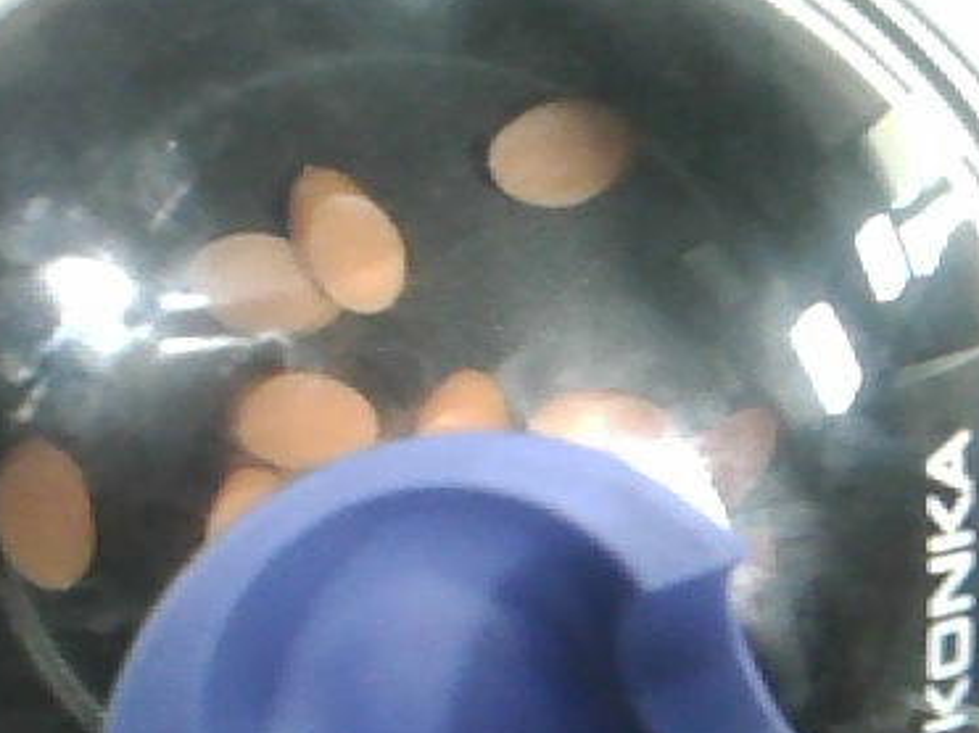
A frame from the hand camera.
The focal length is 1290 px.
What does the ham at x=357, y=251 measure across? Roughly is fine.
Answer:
Maybe 2 centimetres.
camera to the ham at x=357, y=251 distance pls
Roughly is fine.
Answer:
Looks like 23 centimetres.
